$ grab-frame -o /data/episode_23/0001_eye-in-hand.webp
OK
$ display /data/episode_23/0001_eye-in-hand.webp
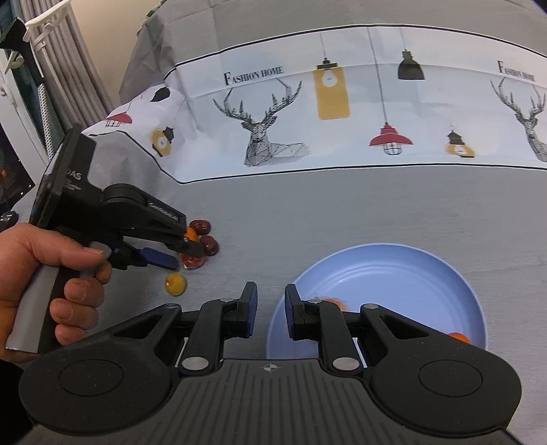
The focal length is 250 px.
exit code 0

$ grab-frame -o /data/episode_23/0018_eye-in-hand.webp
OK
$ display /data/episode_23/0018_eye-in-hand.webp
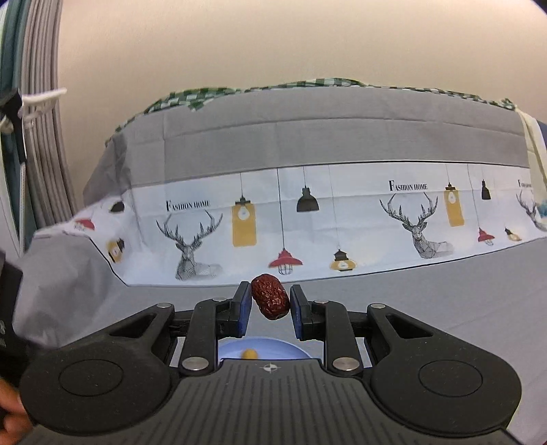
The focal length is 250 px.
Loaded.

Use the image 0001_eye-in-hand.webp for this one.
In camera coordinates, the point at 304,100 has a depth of 46.3 cm.
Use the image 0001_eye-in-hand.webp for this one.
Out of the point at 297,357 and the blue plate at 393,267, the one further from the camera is the blue plate at 393,267.
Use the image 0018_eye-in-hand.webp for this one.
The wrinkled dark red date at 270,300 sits 12.8 cm from the camera.
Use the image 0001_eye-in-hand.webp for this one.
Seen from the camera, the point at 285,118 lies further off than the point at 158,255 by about 19.2 cm.
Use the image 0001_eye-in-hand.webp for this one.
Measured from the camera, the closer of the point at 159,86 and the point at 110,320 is the point at 110,320.
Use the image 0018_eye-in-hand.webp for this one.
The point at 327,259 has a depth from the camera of 61.3 cm.
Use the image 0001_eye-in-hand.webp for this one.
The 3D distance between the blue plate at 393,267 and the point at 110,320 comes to 36.4 cm.
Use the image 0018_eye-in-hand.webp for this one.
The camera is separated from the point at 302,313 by 10.1 cm.
